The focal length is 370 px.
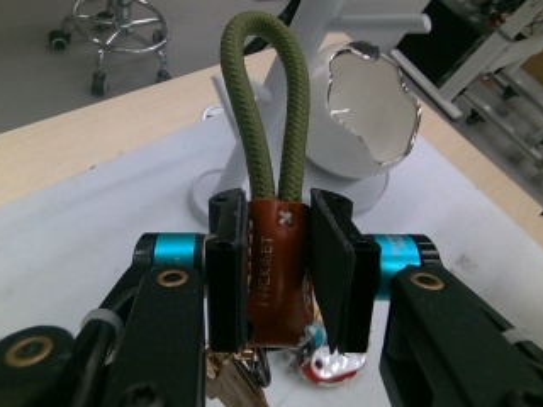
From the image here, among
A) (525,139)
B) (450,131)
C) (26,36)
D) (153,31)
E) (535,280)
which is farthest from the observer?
(525,139)

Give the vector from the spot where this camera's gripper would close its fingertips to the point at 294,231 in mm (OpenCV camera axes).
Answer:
(6, 0, -17)

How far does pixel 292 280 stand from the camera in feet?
0.309

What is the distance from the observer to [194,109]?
41.6 centimetres

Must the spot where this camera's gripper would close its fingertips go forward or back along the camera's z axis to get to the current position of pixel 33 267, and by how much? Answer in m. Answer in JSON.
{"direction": "forward", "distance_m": 0.133}

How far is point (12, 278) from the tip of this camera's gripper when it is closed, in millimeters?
222

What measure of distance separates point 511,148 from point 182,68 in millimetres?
1615

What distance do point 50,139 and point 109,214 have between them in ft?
0.348

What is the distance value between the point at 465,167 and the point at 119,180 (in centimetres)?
47.6

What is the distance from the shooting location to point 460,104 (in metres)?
1.906

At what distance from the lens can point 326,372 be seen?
0.911 ft

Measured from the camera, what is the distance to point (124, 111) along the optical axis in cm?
37.5

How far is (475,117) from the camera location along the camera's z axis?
1.887 m

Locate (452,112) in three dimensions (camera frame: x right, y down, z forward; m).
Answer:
(0.880, -0.445, 1.875)

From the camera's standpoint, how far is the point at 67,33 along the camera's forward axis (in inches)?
47.55

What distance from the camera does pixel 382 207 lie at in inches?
16.37

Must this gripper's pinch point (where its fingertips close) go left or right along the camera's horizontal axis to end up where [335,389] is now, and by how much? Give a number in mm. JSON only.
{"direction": "right", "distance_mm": 48}

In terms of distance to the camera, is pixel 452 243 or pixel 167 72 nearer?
pixel 452 243

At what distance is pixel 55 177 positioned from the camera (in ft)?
1.006

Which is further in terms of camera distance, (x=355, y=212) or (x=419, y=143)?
(x=419, y=143)

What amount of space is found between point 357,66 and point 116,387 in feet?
1.317

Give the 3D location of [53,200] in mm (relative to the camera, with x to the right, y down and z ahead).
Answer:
(-173, -2, 278)

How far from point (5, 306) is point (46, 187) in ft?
0.316

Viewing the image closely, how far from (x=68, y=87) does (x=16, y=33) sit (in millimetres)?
292

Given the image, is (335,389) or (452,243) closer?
(335,389)

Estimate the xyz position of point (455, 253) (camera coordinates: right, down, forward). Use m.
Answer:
(0.202, 0.055, 0.423)

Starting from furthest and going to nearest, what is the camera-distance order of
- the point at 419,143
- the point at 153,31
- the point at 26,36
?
the point at 153,31
the point at 26,36
the point at 419,143
